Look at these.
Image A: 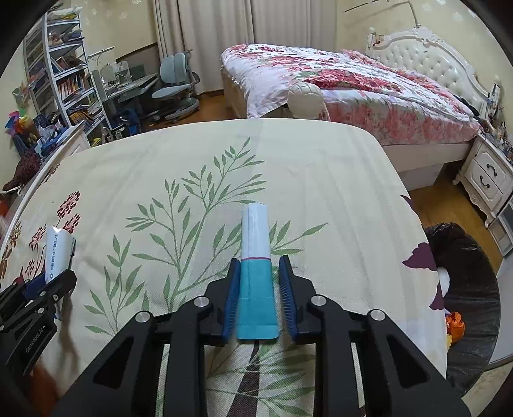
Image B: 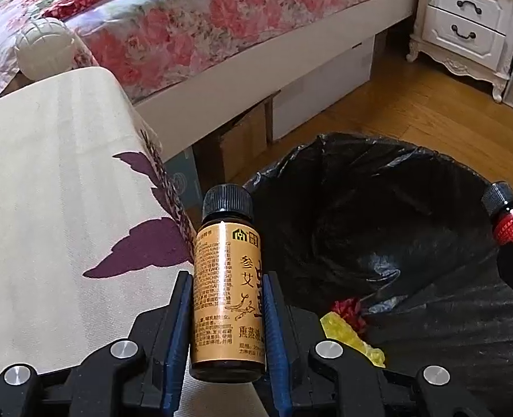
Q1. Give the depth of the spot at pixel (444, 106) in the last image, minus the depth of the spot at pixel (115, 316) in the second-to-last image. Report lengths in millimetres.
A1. 1222 mm.

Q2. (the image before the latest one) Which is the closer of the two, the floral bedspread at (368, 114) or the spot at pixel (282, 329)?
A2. The spot at pixel (282, 329).

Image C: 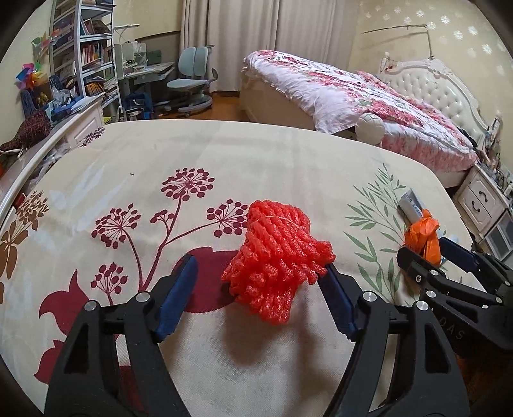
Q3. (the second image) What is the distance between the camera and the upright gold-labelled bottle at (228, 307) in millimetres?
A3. 100 mm.

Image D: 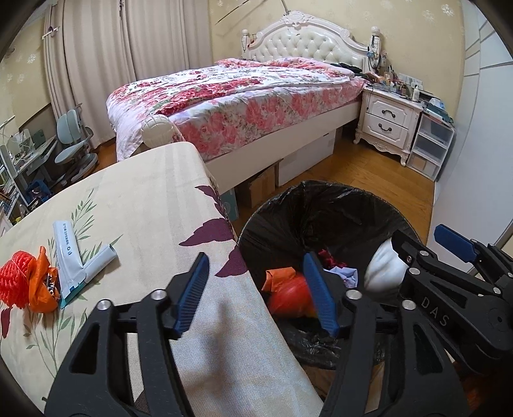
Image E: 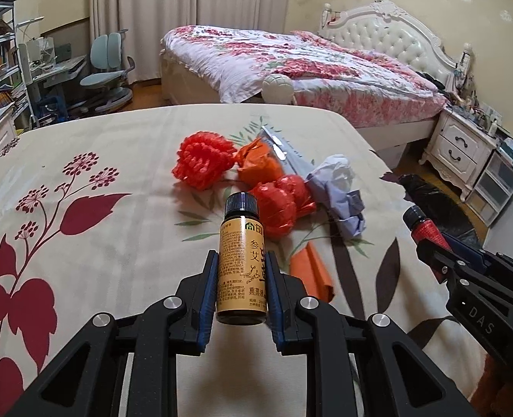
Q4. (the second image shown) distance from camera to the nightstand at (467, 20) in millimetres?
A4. 1217 mm.

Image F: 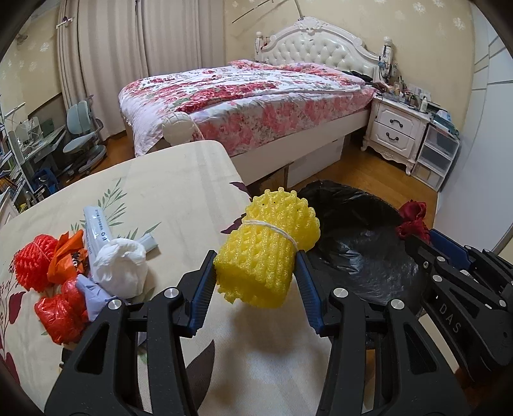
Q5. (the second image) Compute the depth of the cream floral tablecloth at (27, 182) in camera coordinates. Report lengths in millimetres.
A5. 177 mm.

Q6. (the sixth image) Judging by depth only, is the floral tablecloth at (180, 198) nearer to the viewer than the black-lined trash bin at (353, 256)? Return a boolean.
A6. True

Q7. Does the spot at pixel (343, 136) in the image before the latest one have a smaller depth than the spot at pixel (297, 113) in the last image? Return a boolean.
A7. True

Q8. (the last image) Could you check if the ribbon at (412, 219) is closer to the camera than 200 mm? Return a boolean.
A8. True

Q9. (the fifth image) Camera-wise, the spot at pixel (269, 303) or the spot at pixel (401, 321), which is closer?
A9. The spot at pixel (269, 303).

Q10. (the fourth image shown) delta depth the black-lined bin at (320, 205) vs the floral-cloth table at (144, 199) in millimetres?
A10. 120 mm.

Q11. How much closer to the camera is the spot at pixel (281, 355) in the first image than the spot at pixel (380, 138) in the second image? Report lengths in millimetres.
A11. 201 mm.

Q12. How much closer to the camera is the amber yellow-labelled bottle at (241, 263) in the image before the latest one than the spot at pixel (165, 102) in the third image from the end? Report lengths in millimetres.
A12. 437 mm.

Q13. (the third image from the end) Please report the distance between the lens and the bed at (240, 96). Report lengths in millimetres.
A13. 634 mm.

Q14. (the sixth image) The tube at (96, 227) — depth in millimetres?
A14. 156 mm.

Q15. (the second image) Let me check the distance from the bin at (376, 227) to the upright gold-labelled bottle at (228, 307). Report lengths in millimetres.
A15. 261 mm.

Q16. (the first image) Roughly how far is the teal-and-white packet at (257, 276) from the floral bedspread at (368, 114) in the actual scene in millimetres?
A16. 626 mm.

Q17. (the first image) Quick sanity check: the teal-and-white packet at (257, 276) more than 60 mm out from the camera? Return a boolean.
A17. True

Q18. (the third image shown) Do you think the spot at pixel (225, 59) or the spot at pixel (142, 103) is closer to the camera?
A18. The spot at pixel (142, 103).

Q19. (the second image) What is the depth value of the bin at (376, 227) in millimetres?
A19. 330 mm.

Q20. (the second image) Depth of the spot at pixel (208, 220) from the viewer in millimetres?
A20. 125 mm.

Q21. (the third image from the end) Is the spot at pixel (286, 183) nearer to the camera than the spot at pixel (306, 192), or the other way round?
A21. The spot at pixel (306, 192).

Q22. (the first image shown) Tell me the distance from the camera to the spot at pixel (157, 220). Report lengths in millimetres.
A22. 155 mm.

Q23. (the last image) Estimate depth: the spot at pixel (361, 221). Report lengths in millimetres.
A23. 346 mm.

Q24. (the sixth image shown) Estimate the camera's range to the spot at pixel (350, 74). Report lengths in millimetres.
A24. 1358 mm.

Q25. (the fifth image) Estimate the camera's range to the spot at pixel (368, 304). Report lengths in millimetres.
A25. 164 mm.

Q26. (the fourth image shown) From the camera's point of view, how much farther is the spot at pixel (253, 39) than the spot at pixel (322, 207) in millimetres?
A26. 1672 mm.

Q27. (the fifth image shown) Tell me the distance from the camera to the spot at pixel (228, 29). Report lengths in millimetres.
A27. 1669 mm.

